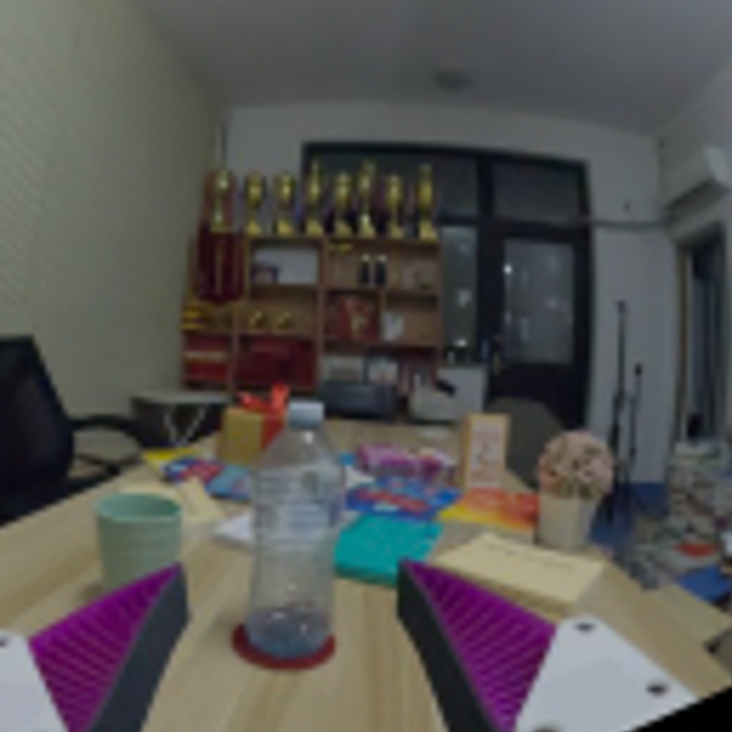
I need to know which of point (712, 473) and point (331, 666) is farther from the camera.
Options: point (331, 666) | point (712, 473)
Answer: point (712, 473)
i need the depth for point (82, 190)
Options: 3.19 meters | 2.10 meters | 4.85 meters
Answer: 2.10 meters
Checking: how far is point (411, 269) from my camera right now?
Options: 3.50 meters | 5.08 meters
Answer: 3.50 meters
